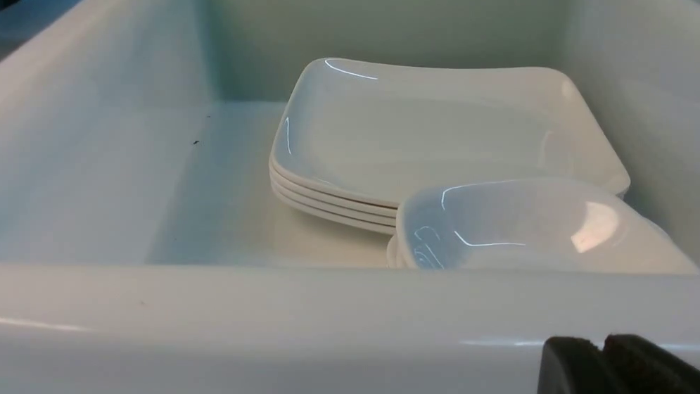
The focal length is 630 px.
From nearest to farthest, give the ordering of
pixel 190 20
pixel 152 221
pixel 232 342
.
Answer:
pixel 232 342 < pixel 152 221 < pixel 190 20

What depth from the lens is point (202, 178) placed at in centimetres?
48.1

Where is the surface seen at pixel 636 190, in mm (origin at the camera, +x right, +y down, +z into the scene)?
(201, -5, 450)

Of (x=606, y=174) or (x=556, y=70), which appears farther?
(x=556, y=70)

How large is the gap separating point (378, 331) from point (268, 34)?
0.49 metres

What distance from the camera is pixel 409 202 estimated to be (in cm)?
30.2

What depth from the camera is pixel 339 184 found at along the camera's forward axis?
413 millimetres

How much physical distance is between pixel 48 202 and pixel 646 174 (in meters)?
0.37

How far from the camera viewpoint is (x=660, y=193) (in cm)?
42.1

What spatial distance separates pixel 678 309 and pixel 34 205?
24.9 centimetres

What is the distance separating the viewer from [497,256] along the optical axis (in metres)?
0.32

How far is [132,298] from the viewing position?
15.6 centimetres

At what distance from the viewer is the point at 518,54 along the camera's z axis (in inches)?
23.78

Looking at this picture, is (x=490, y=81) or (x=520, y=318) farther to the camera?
(x=490, y=81)

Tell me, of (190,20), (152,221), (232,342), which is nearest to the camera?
(232,342)

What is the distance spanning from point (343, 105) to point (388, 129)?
49 millimetres

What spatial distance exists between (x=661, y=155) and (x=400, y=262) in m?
0.24

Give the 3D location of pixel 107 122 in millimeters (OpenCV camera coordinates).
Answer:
(-137, -42, 362)

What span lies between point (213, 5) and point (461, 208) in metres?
0.36

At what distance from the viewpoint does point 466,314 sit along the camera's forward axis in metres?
0.15

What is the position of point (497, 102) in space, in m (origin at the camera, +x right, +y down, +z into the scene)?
(0.123, -0.079, 0.537)

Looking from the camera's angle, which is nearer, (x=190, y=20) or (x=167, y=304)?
(x=167, y=304)

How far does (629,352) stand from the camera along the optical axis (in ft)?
0.35
